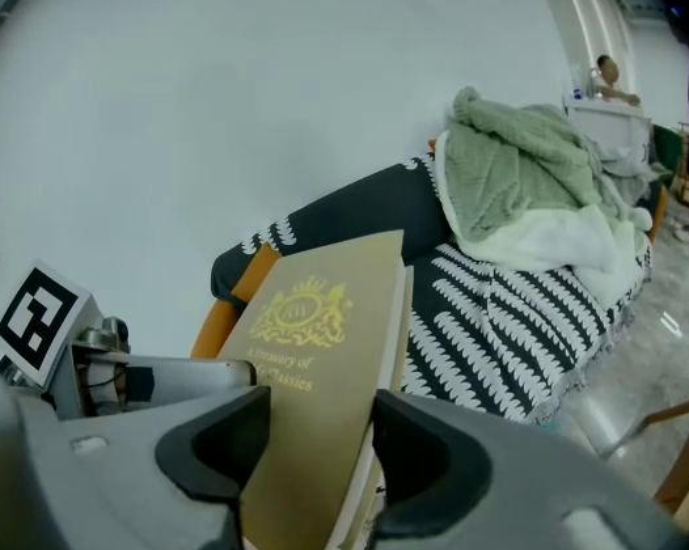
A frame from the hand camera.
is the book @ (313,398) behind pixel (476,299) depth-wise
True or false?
false

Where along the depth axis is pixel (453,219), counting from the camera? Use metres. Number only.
0.591

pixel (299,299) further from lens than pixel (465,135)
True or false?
false

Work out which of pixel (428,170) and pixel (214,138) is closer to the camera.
pixel (214,138)

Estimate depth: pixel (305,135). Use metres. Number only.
0.537

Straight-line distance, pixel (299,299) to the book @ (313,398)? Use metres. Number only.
0.067

